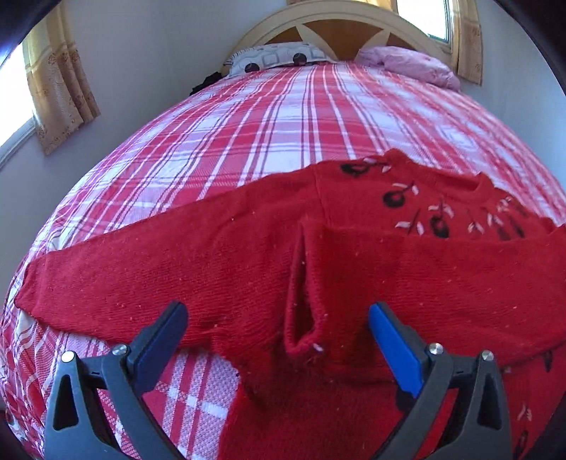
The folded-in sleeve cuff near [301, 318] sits 106mm from the camera.
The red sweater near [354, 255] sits 135mm from the camera.
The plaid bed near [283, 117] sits 318mm from the camera.
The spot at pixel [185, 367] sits 108mm from the camera.
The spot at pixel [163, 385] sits 99mm from the camera.
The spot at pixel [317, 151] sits 241mm from the camera.
